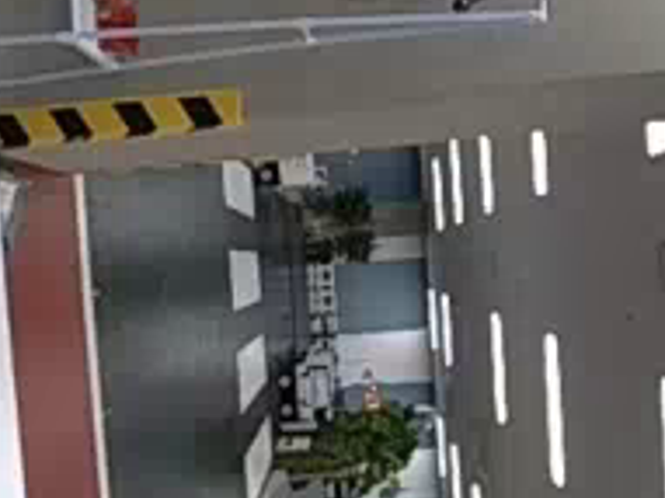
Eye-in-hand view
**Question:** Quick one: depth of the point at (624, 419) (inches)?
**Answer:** 191 in.

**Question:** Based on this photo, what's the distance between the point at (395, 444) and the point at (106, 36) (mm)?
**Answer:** 8306 mm.

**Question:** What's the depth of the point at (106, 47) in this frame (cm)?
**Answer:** 193 cm.

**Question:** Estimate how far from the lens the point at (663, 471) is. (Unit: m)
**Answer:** 4.32 m.

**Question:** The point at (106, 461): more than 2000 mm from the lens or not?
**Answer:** Yes.

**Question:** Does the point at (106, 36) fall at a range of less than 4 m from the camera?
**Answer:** Yes.

